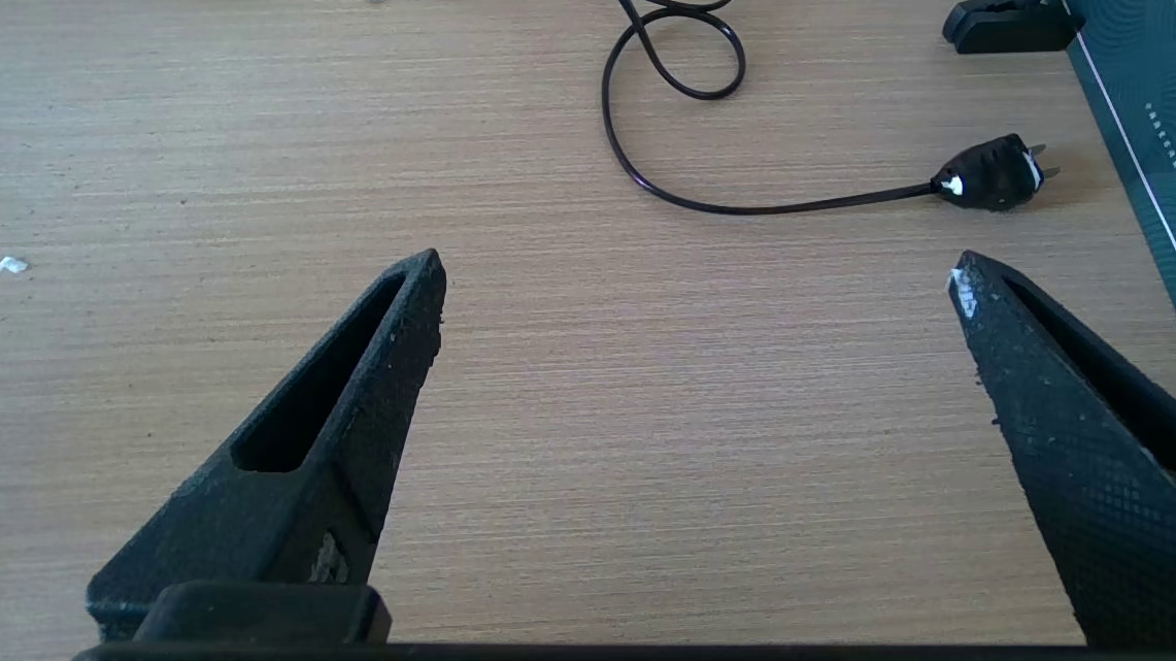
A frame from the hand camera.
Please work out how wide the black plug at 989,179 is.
~3.1 cm.

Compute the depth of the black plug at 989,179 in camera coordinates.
~28.3 cm.

